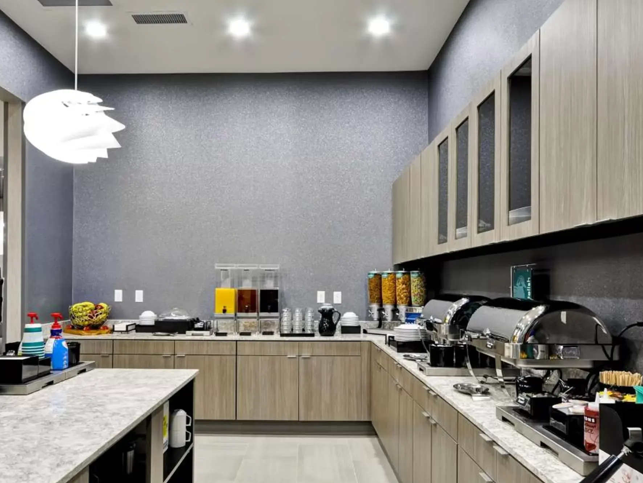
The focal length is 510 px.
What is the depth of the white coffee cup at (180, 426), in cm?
262.1
